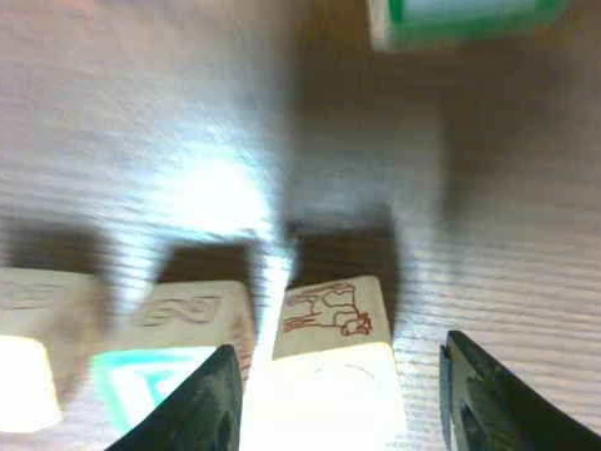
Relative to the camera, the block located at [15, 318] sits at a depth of ten centimetres.
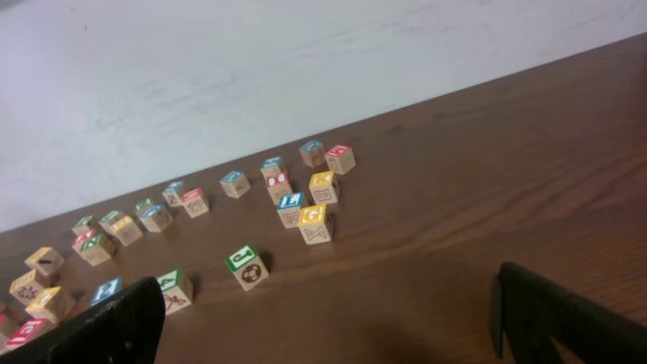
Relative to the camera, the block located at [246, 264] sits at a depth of thirty-three centimetres.
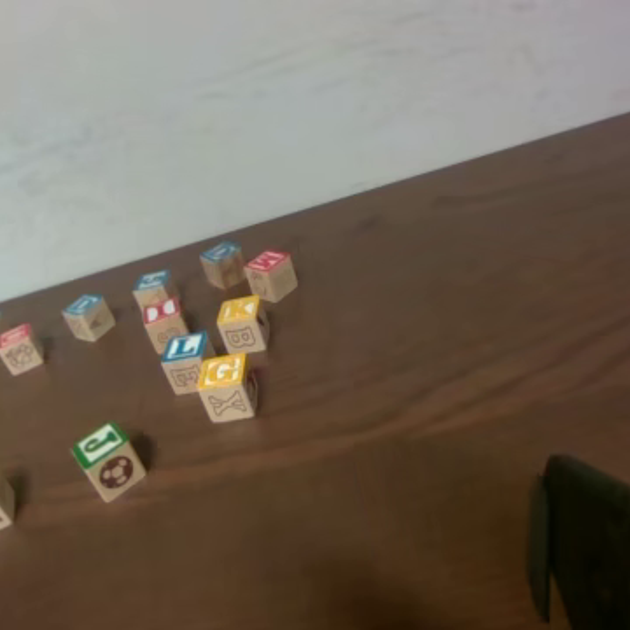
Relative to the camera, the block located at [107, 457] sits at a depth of thirty-three centimetres.
